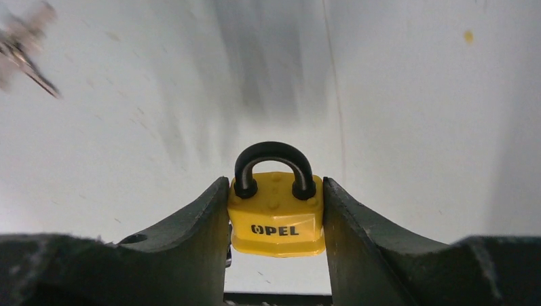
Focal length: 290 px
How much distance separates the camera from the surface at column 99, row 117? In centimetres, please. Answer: 20.0
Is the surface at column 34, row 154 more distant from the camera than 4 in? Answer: Yes.
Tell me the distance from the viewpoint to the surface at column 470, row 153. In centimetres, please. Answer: 17.0
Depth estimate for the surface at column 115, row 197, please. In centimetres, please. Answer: 24.1
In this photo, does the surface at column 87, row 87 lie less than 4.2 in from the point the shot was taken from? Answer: No.
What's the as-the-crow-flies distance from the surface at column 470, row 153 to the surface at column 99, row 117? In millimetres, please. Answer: 238
